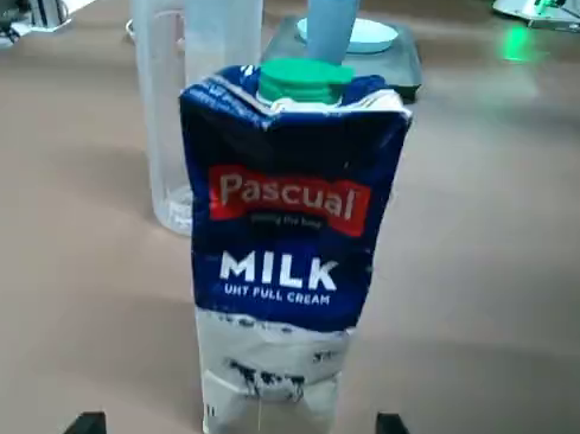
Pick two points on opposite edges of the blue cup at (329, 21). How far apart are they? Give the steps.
Physical size: about 6.9 cm
Endpoints: (307, 17), (352, 27)
Size in the image = sqrt((352 - 307)^2 + (27 - 17)^2) = 46 px
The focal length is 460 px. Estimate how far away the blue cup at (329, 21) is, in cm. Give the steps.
Depth = focal length * physical size / size in the image = 460 * 6.9 / 46 = 69.0 cm
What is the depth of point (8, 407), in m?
0.272
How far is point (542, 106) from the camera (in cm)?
70.0
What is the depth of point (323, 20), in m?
0.676
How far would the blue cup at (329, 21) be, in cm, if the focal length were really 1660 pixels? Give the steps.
Depth = focal length * physical size / size in the image = 1660 * 6.9 / 46 = 249.0 cm
